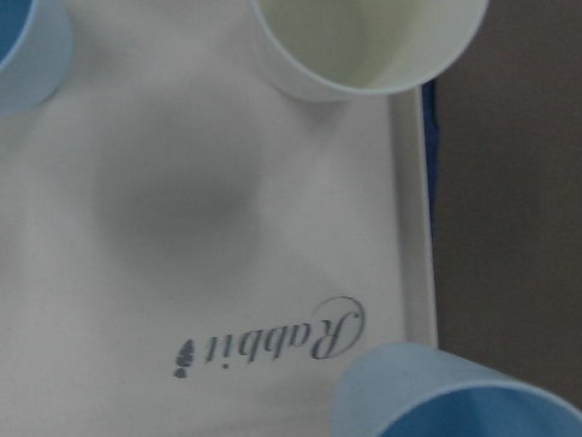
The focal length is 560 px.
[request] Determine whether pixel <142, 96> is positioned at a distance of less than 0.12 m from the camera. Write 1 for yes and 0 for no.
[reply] 0
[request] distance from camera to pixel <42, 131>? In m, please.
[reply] 0.254
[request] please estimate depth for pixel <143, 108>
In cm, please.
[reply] 26.0
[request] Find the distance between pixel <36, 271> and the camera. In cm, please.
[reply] 25.8
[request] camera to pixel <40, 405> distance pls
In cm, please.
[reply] 26.0
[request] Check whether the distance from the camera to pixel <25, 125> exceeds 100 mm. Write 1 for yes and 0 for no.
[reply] 1
